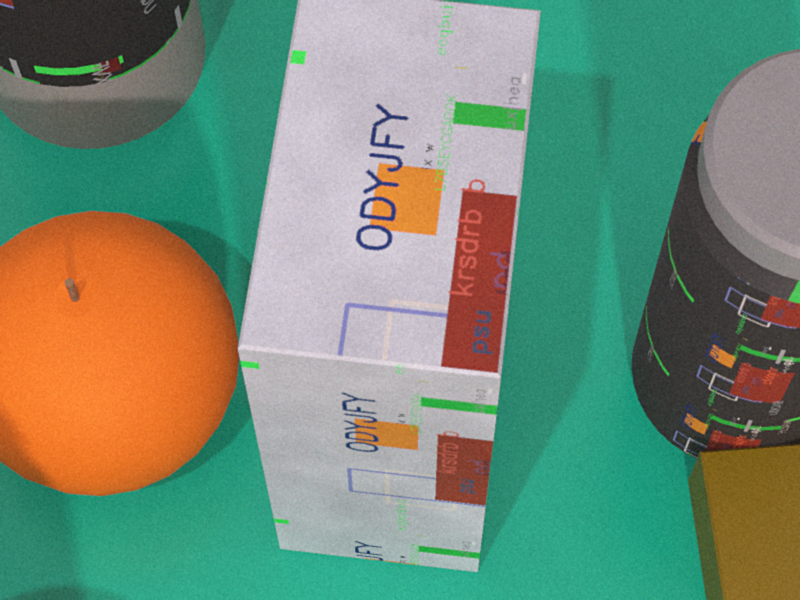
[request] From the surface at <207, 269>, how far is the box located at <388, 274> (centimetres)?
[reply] 12.5cm
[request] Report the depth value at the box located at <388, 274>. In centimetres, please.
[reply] 43.0cm
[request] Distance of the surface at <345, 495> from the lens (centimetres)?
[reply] 51.0cm
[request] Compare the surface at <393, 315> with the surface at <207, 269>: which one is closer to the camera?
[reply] the surface at <393, 315>
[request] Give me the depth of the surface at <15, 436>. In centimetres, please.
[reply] 51.9cm
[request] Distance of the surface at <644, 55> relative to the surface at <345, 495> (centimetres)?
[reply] 21.3cm
